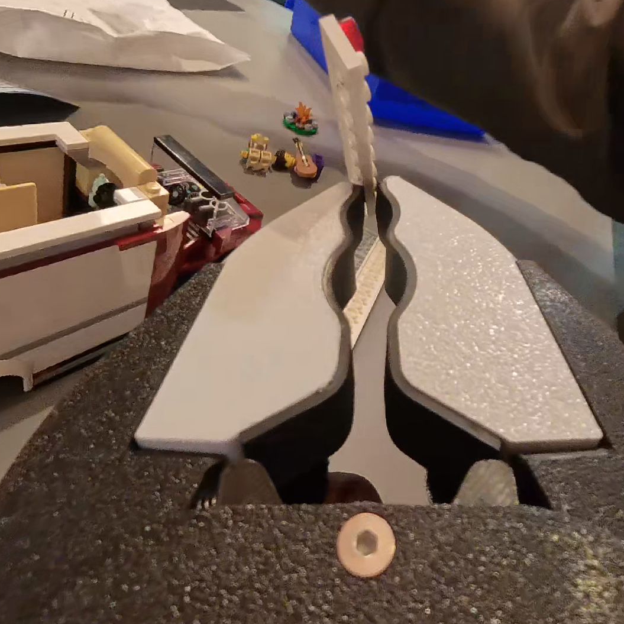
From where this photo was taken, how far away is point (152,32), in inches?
15.1 in.
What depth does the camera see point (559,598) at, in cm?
5.0 cm.
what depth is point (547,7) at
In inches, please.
11.4 in.
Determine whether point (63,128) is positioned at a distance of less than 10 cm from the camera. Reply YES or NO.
NO.
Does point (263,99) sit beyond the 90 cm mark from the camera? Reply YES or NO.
NO.
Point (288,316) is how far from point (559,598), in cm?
5.3 cm.
